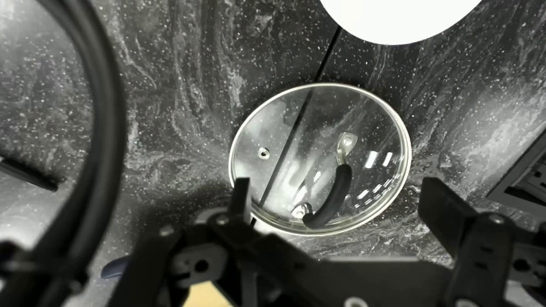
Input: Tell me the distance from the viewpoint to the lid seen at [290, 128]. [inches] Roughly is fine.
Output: 11 inches.
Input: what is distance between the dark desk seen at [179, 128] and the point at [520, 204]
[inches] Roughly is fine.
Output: 14 inches.
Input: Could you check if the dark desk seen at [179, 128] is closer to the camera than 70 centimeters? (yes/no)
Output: Yes.
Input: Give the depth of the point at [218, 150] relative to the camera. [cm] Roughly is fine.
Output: 29 centimeters.
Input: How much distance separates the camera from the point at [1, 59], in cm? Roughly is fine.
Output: 25 centimeters.
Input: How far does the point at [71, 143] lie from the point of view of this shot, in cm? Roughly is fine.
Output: 29 centimeters.
